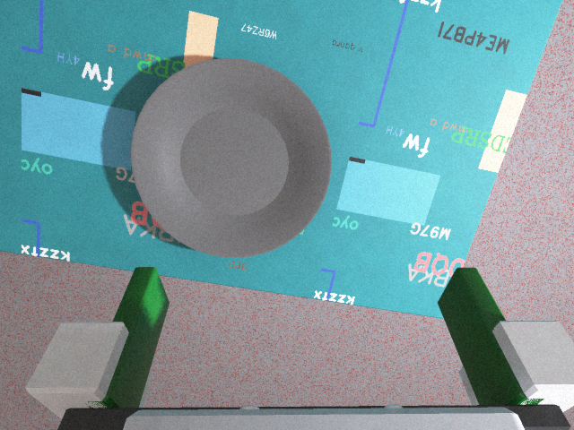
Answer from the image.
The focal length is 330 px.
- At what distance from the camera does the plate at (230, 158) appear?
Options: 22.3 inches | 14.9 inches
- 14.9 inches
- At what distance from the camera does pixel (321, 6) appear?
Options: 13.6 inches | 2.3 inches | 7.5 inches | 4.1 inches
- 13.6 inches
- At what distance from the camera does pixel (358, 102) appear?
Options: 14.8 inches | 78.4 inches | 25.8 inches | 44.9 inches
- 14.8 inches
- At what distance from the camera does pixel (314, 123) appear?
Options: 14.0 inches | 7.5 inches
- 14.0 inches
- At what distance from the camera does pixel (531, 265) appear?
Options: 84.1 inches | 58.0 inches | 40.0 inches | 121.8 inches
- 58.0 inches
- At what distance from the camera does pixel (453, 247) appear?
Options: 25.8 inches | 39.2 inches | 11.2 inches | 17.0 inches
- 17.0 inches
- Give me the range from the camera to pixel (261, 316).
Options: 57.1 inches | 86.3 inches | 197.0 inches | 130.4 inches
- 57.1 inches
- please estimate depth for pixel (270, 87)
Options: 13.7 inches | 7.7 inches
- 13.7 inches
